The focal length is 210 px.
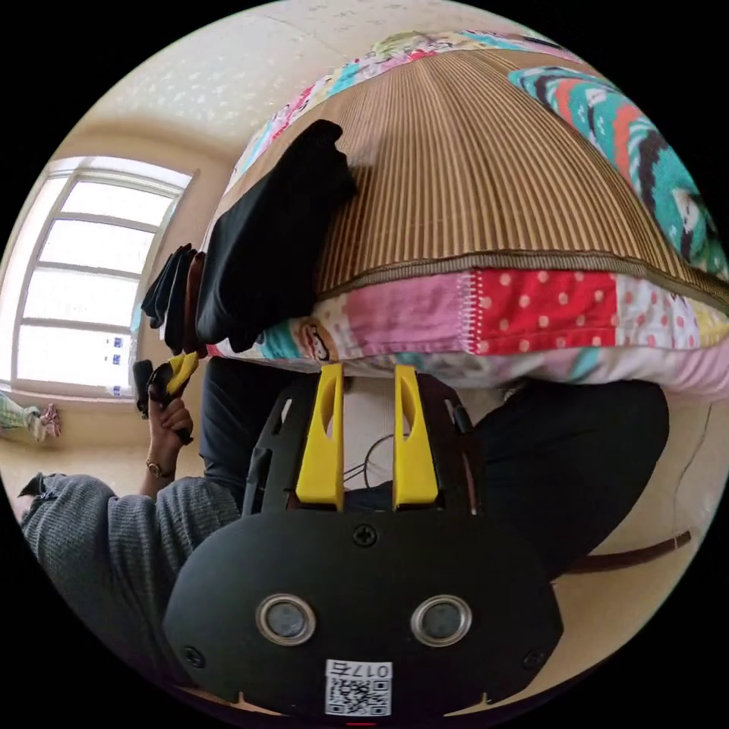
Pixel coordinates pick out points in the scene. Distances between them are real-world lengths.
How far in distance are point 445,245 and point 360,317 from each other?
0.110 m

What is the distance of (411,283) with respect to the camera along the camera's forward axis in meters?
0.177

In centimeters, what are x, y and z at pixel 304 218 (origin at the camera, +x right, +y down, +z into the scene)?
(-6.9, -17.8, 19.9)

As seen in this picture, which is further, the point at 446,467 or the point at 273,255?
the point at 273,255

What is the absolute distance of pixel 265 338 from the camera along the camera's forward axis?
0.347 m

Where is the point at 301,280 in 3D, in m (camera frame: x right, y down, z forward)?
(-0.076, -0.114, 0.238)

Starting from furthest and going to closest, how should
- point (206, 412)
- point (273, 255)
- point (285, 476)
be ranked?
point (206, 412) > point (273, 255) > point (285, 476)

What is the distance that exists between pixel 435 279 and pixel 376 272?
0.194 feet

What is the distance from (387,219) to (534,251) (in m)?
0.140

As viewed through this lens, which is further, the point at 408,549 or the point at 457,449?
the point at 457,449

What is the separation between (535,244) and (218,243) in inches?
17.41

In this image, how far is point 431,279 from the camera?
166 mm

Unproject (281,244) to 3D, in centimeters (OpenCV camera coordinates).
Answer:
(-9.2, -14.3, 20.0)

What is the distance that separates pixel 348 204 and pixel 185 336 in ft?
2.213

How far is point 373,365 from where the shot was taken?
0.863 feet

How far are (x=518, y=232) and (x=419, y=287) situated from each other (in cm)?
9.5

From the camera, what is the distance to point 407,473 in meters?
0.066

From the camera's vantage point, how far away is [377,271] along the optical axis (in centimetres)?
19.1

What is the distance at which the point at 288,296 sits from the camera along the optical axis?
237 mm

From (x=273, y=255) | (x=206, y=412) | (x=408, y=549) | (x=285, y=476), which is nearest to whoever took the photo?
(x=408, y=549)

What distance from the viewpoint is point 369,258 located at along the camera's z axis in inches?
7.71

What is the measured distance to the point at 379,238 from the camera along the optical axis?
18.8cm

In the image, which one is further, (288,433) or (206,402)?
(206,402)
